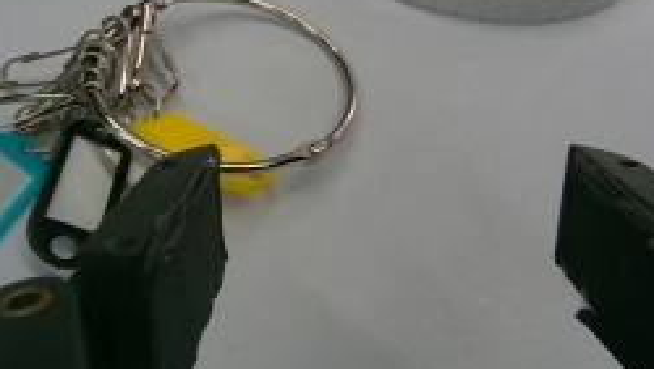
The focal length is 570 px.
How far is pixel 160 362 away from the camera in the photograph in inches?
2.84

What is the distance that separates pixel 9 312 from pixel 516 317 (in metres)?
0.13

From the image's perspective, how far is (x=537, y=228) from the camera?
17.8 cm

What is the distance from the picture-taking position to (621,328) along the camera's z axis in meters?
0.08

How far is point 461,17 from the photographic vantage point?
0.746 ft

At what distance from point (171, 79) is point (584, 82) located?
0.15 m

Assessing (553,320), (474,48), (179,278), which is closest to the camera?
(179,278)

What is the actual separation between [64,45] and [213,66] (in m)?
0.06

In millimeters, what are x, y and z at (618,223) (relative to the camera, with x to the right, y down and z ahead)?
(42, 6, 82)

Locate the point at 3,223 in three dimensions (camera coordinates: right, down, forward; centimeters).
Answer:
(-9.3, 1.1, 16.6)

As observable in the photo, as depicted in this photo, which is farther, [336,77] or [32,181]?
[336,77]

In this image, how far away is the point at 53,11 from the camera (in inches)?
8.43

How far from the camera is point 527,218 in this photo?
180mm

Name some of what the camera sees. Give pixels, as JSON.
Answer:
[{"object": "key ring", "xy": [181, 85]}]

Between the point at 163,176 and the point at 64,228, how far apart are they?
0.276 feet

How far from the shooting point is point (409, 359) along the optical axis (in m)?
0.15

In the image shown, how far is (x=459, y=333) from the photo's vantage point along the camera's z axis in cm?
15.9

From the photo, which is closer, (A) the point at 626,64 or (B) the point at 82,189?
(B) the point at 82,189
